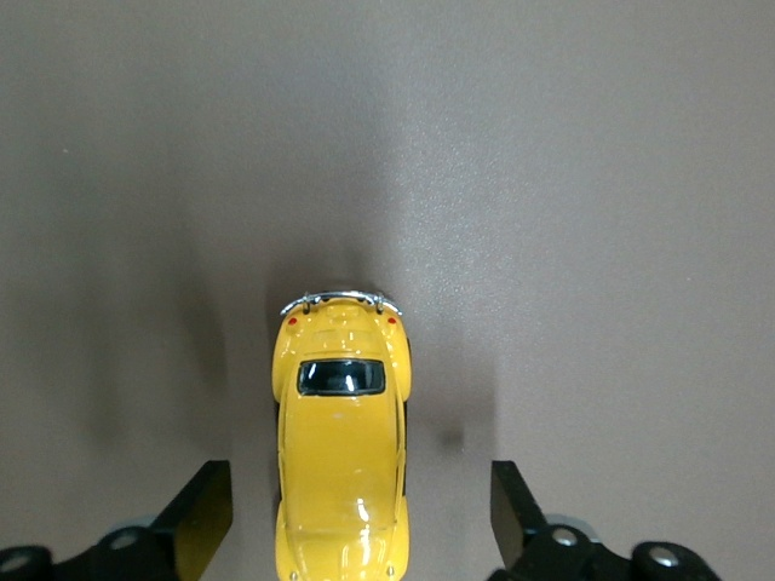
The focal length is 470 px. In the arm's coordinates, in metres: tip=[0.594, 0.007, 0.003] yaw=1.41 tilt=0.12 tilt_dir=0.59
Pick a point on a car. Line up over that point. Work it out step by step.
Car: pixel (339, 450)
Spot straight below the gripper: (361, 473)
Error right in the image ~ -0.006 m
Error up in the image ~ 0.021 m
Image right, in the arm's axes = (cos(yaw), sin(yaw)) = (cos(1.41), sin(1.41)) = (0.160, 0.987)
Image up, in the arm's axes = (-sin(yaw), cos(yaw)) = (-0.987, 0.160)
Move = error right * image right + error up * image up = -0.006 * (0.160, 0.987) + 0.021 * (-0.987, 0.160) = (-0.022, -0.003) m
New position = tip + move = (0.594, 0.007) + (-0.022, -0.003) = (0.572, 0.004) m
Length of the move = sqrt((-0.022)**2 + (-0.003)**2) = 0.022 m
Already lined up (within 0.02 m)? 0.022 >= 0.02, so no
